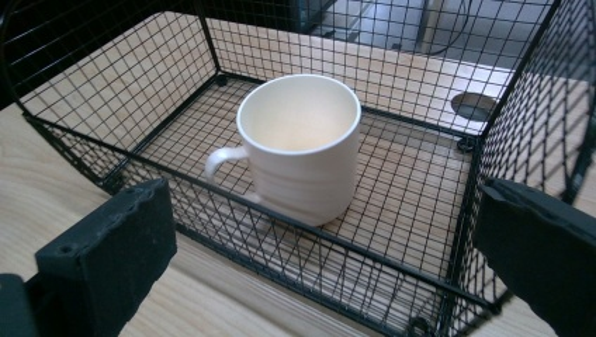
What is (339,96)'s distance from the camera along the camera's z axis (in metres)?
0.22

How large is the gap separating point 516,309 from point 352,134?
0.538ft

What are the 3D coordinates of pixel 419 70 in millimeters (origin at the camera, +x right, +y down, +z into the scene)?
(152, -121, 378)

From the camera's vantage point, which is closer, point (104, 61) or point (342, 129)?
point (342, 129)

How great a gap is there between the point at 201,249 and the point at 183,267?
1.9 centimetres

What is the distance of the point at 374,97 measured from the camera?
1.163 ft

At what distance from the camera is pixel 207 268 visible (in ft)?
0.79

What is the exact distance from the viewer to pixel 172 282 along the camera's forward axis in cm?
23.7

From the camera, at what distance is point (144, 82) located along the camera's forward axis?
422mm

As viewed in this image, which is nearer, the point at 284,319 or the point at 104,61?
the point at 284,319

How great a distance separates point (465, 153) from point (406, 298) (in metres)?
0.16

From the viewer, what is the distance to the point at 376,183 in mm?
276

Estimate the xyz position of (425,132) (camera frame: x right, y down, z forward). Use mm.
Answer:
(130, -36, 311)

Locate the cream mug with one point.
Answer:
[301,146]

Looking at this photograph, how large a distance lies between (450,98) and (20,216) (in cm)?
46.1

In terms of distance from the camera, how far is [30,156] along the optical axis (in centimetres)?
34.7

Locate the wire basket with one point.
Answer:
(106, 90)

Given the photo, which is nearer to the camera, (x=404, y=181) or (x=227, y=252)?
(x=227, y=252)

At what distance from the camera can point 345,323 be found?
20.8 cm
